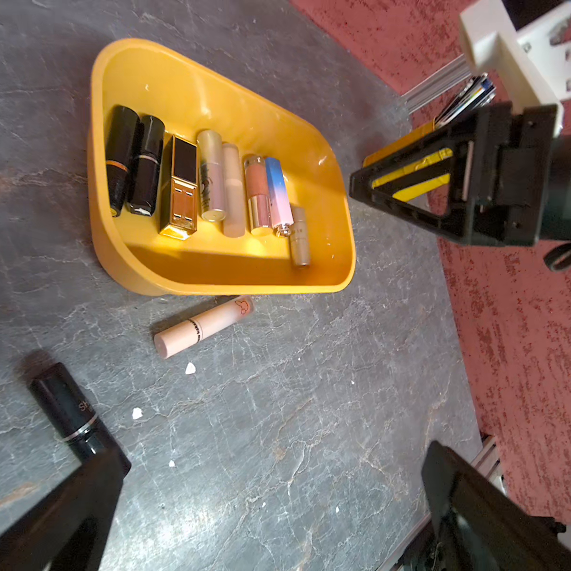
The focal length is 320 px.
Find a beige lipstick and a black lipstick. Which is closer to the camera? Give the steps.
Beige lipstick: pixel (204, 326), depth: about 25.3 cm
Black lipstick: pixel (68, 412), depth: about 18.2 cm
Compare the depths: 18.2 < 25.3
Answer: black lipstick
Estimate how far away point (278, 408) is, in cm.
30.9
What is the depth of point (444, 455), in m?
0.086
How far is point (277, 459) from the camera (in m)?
0.296
